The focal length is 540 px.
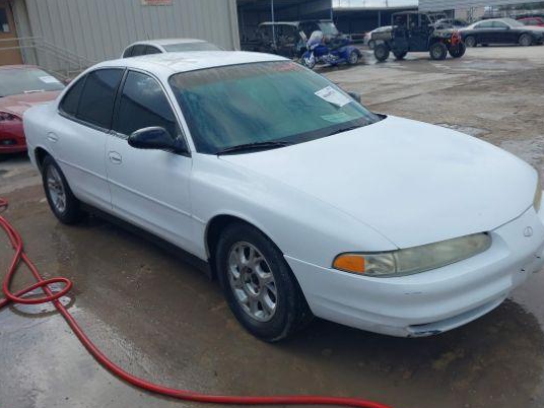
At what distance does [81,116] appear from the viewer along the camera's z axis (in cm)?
460

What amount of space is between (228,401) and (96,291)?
1.68m

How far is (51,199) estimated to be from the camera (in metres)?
5.39

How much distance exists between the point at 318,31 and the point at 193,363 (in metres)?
20.0

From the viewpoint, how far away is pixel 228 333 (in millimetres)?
3297

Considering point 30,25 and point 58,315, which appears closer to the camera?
point 58,315

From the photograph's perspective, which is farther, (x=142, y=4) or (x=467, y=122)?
(x=142, y=4)

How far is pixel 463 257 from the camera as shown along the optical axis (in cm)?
256

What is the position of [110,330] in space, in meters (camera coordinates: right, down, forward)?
(-1.02, 0.80, 3.45)

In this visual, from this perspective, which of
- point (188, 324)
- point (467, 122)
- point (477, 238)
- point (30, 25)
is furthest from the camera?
point (30, 25)

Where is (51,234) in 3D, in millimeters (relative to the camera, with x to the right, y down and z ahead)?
(-2074, 290, 5128)

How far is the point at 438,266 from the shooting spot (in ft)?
8.25

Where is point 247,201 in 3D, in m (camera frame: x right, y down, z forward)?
(-0.13, -0.01, 2.92)

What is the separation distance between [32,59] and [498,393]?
15.6 metres

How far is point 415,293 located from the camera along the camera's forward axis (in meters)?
2.44

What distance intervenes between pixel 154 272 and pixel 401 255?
2289mm

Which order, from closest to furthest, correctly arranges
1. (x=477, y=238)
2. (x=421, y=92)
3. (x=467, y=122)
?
(x=477, y=238) → (x=467, y=122) → (x=421, y=92)

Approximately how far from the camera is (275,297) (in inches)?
118

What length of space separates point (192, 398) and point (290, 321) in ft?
2.06

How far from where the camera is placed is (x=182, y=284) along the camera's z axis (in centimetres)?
395

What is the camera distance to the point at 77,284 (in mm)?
4106

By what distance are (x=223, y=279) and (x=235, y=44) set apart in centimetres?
1723
